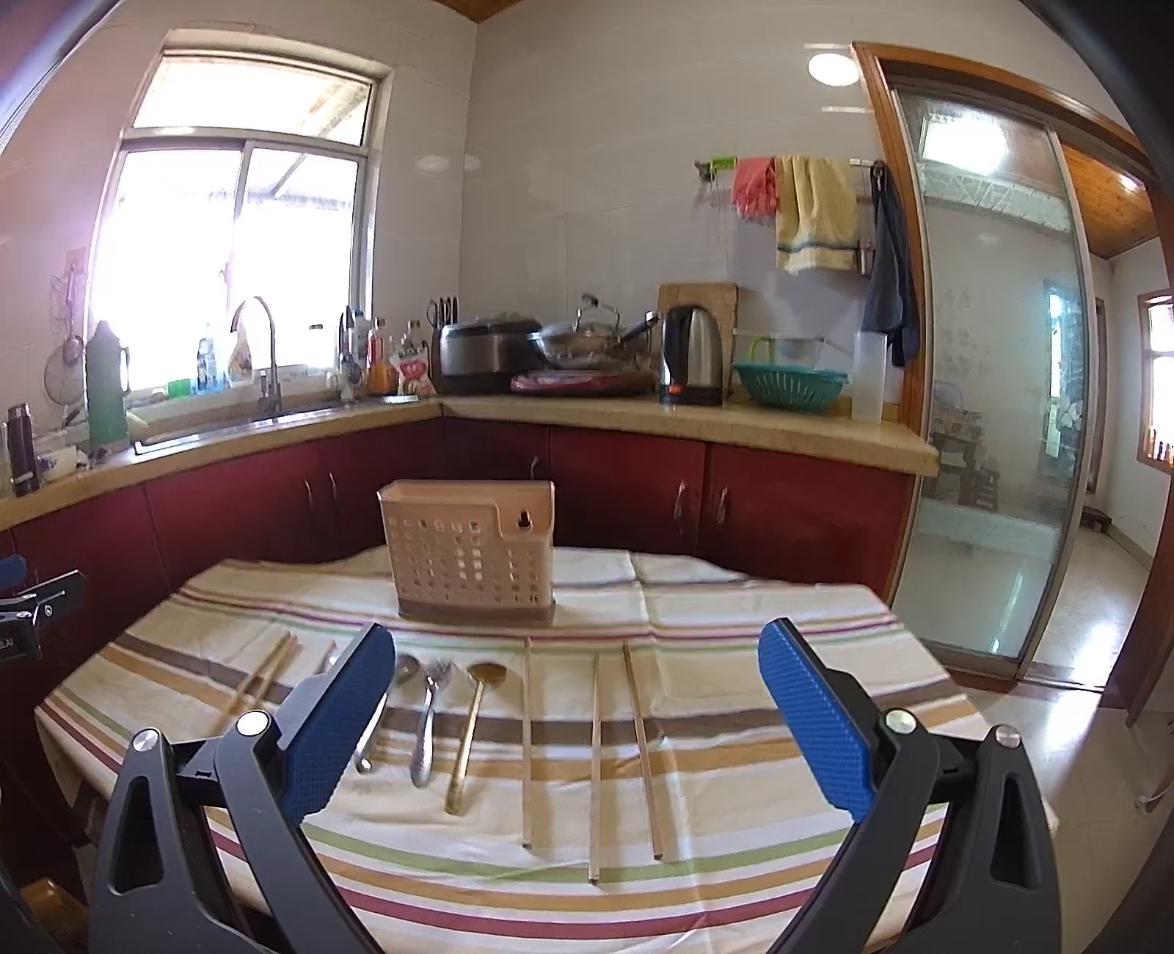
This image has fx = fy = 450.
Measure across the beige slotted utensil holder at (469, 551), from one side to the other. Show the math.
Real size: about 15.7 cm
Edges: (465, 620), (466, 481)
Size in pixels = sqrt((466 - 465)^2 + (620 - 481)^2) = 139 px
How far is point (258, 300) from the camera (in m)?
0.968
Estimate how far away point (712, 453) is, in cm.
78.1
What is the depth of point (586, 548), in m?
0.993
